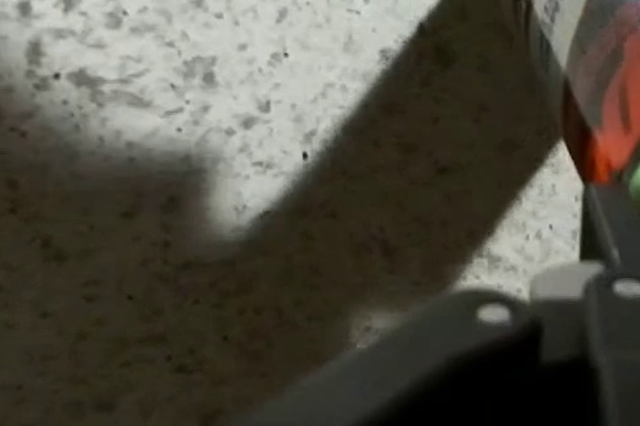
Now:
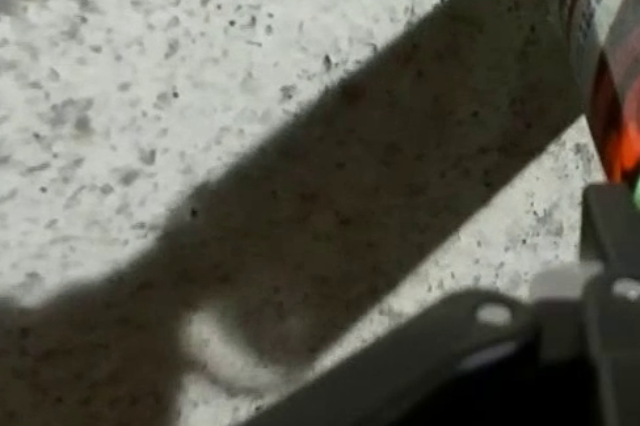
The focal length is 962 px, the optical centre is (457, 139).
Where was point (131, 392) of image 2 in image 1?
[257, 303]
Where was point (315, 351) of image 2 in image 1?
[418, 284]
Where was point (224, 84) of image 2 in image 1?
[328, 46]
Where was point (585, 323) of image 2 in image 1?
on the gripper
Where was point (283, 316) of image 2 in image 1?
[388, 250]
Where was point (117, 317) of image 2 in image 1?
[243, 239]
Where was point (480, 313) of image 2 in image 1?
on the gripper
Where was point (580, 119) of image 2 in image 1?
out of view
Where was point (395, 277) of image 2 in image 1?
[493, 224]
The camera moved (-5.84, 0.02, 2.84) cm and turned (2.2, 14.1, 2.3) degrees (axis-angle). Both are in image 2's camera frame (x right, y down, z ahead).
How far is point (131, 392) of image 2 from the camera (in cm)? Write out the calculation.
Match in image 1: (257, 303)
Lens distortion: small
Corrected for the turn = (257, 303) rotated by (-2.2, -14.1, -2.3) degrees = (-3, 371)
Parallax in x = -3 - 131 = -134 px
Pixels from centre = -3 - 457 = -460 px
Depth = (focal length * move right - pixels from centre * move ahead) / parallax = (962 * (-5.84) - (-460) * 2.84) / (-134) = (-5618.08 - (-1306.4)) / (-134) = -4311.68 / (-134) = 32.2 cm
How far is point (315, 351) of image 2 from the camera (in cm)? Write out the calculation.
Match in image 1: (418, 284)
Lens distortion: small
Corrected for the turn = (418, 284) rotated by (-2.2, -14.1, -2.3) degrees = (179, 335)
Parallax in x = 179 - 315 = -136 px
Pixels from centre = 179 - 457 = -278 px
Depth = (focal length * move right - pixels from centre * move ahead) / parallax = (962 * (-5.84) - (-278) * 2.84) / (-136) = (-5618.08 - (-789.52)) / (-136) = -4828.56 / (-136) = 35.5 cm
